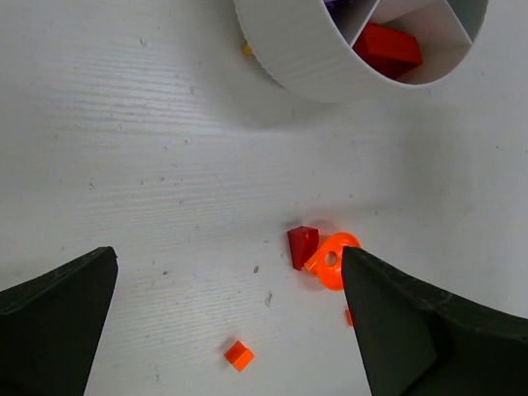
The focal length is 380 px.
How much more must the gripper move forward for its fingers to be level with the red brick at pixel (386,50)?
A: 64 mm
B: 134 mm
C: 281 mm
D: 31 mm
B
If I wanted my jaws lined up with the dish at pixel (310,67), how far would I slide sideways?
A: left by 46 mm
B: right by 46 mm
B
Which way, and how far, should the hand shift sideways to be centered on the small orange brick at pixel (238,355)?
right by 4 mm
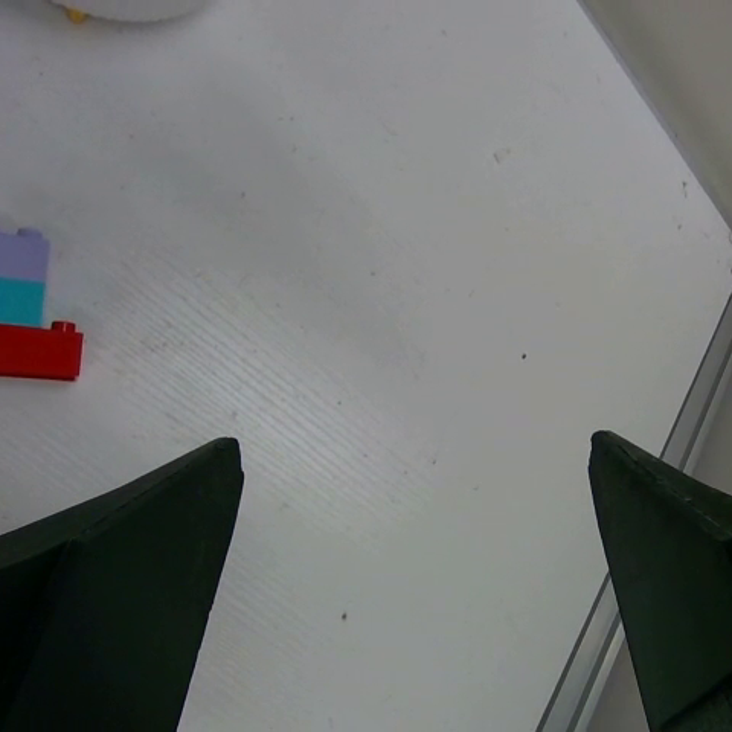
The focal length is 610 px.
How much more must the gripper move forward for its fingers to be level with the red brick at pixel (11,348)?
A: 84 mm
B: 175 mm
A
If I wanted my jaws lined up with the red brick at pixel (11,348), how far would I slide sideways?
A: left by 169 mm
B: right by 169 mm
A
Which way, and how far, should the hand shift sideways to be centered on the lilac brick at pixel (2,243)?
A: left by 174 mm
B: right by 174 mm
A
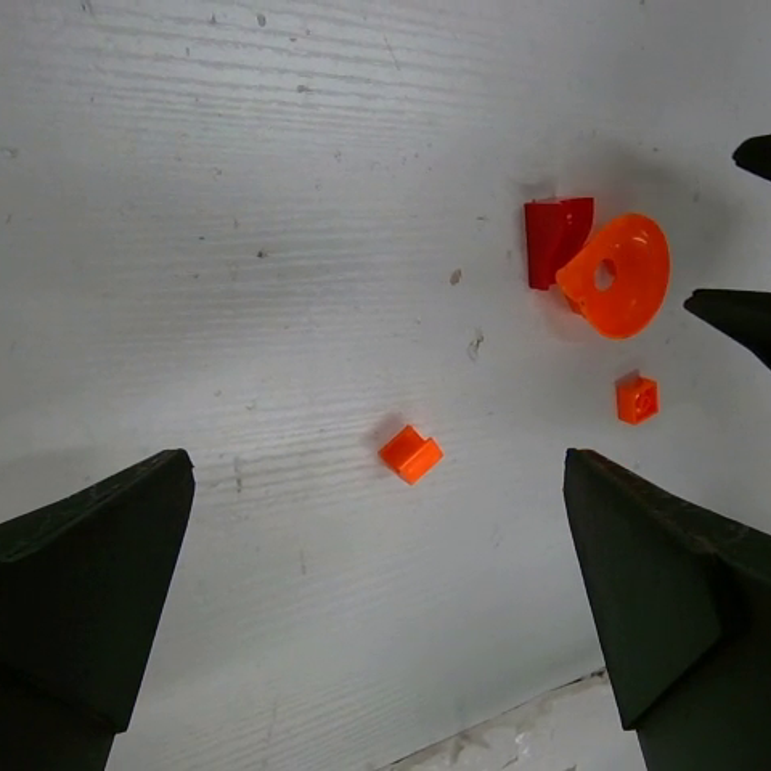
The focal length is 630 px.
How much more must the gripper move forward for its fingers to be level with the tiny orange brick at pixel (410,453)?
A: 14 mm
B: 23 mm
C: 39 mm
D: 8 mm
C
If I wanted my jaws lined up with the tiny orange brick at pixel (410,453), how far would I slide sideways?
right by 10 mm
